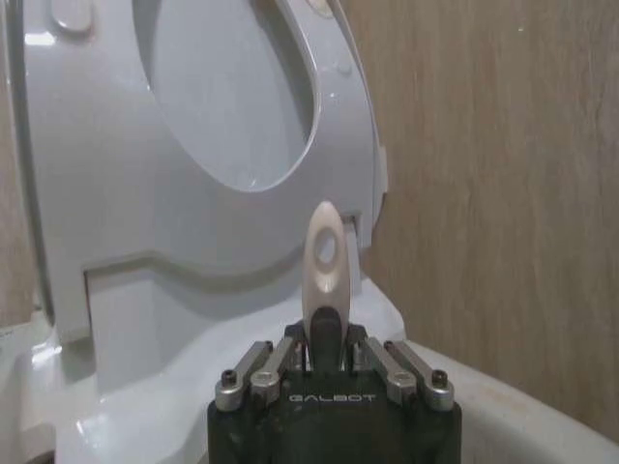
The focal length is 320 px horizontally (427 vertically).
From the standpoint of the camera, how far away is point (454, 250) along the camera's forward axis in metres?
0.662

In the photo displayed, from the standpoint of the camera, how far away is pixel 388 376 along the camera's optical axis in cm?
12.3

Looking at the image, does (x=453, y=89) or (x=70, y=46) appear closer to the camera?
(x=70, y=46)

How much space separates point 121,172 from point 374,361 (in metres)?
0.228

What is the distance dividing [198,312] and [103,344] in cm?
8.8

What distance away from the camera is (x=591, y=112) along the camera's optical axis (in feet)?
1.549

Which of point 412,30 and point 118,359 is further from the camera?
point 412,30

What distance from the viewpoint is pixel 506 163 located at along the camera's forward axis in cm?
57.1

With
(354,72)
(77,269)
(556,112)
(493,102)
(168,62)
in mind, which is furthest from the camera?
(493,102)

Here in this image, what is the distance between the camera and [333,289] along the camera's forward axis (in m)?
0.163

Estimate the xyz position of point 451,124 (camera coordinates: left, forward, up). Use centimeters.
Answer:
(-28.4, 65.1, 17.2)

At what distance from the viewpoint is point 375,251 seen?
0.830m

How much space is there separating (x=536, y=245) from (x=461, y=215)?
0.138 metres

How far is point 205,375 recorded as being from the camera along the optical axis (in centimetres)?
30.1

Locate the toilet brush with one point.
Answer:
(323, 256)

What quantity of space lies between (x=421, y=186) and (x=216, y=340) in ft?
1.780

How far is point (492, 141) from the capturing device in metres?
0.587

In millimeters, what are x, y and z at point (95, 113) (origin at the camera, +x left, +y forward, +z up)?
(170, 244, 71)
